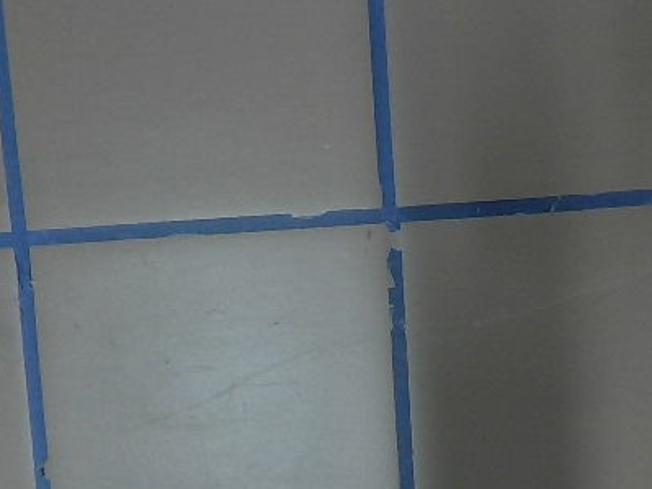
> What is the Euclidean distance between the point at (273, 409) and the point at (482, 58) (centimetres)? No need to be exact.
26
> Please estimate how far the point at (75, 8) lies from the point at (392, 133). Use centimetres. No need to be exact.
22
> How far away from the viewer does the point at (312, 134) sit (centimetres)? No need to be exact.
49
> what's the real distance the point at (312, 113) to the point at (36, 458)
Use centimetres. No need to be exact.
30
